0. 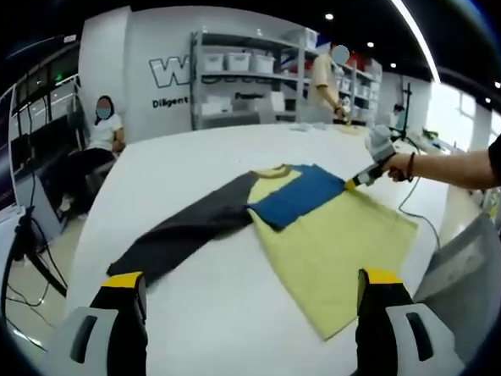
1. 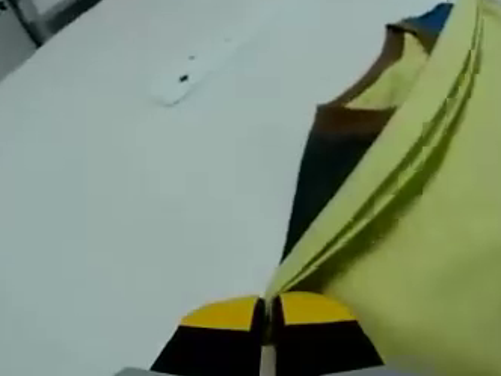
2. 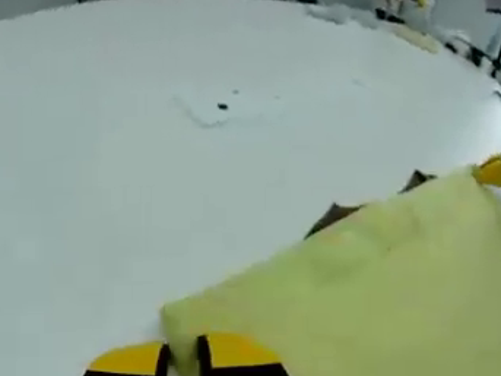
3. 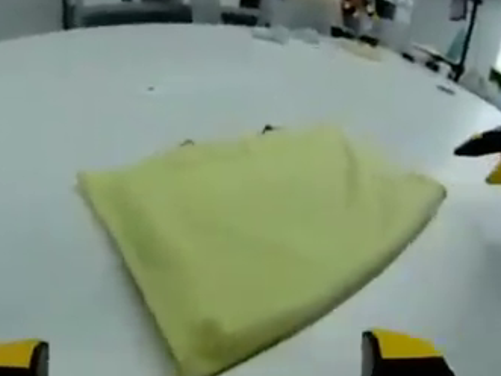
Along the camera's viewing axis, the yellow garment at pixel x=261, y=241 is 0.251 metres out.
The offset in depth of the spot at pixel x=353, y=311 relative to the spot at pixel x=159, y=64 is -0.361 metres.
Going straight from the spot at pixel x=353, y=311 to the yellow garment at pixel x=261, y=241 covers 0.091 metres.
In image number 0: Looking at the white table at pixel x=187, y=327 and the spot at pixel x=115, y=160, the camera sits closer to the white table at pixel x=187, y=327.
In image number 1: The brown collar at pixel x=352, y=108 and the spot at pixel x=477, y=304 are 0.138 metres apart.
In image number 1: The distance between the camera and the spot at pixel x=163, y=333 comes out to 0.149 metres.
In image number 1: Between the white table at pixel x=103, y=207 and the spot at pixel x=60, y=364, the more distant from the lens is the white table at pixel x=103, y=207.
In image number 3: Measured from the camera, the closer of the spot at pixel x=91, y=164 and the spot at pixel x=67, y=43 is the spot at pixel x=91, y=164.
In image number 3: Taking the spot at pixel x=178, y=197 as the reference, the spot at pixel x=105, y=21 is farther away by 1.785 metres.
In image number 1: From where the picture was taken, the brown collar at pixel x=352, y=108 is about 0.192 metres away.
